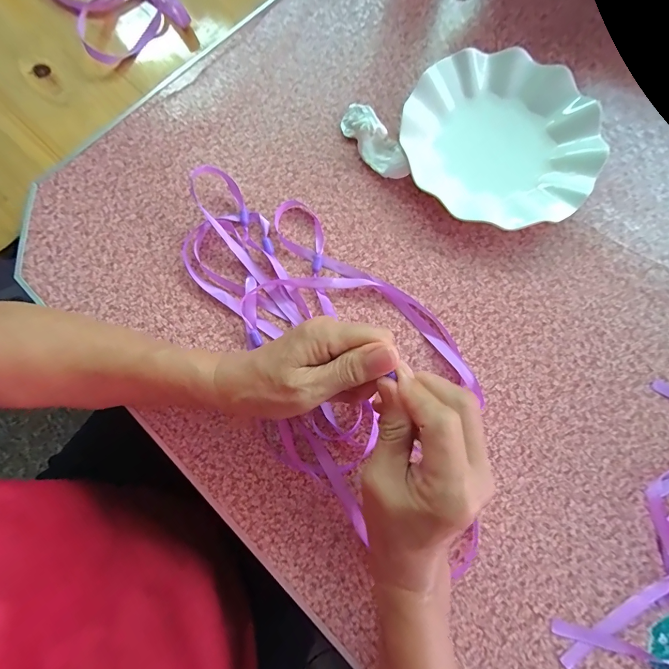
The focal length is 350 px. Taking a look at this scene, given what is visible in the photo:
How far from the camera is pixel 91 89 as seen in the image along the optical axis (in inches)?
15.62

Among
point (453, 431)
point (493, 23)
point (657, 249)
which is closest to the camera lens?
point (453, 431)

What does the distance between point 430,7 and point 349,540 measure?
1.750 feet

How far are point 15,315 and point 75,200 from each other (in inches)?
5.50

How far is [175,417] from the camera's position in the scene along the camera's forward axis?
0.978 feet

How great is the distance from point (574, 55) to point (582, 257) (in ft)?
0.737

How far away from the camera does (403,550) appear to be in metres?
0.202

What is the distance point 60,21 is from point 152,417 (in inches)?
18.73

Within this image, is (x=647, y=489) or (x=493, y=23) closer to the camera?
(x=647, y=489)

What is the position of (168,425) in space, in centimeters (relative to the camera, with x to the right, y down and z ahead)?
(-14.1, 7.7, 29.7)

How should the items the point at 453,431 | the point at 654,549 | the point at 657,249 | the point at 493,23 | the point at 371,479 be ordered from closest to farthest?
the point at 453,431, the point at 371,479, the point at 654,549, the point at 657,249, the point at 493,23

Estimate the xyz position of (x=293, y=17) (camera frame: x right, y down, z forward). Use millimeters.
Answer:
(-44, -339, 376)

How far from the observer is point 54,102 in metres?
0.402

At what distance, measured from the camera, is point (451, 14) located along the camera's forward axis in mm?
376

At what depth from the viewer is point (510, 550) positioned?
27.9 cm

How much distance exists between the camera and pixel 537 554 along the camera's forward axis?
0.913 feet

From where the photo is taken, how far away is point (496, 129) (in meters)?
0.343

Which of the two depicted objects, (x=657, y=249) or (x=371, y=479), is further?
(x=657, y=249)

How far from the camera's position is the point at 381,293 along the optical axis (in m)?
0.321

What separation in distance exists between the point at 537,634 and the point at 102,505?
35.8 centimetres

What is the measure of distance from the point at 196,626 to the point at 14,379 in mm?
224

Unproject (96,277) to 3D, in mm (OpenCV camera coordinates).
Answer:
(-220, -52, 323)
